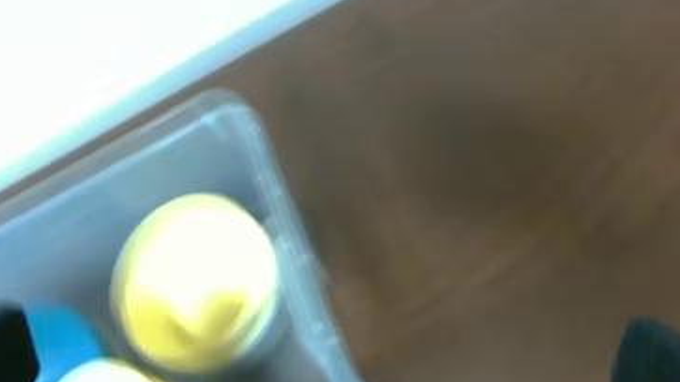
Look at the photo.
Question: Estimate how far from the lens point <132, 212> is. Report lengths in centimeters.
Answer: 45.5

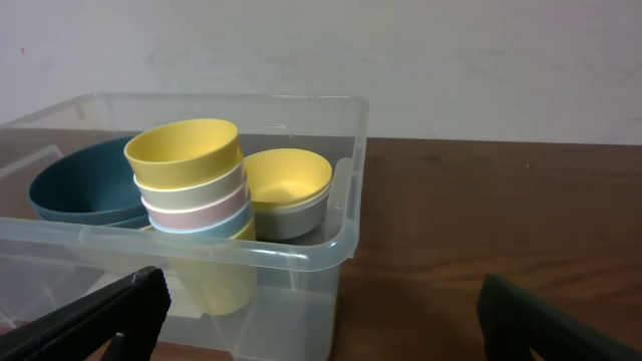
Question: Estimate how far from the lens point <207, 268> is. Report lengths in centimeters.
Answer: 18.8

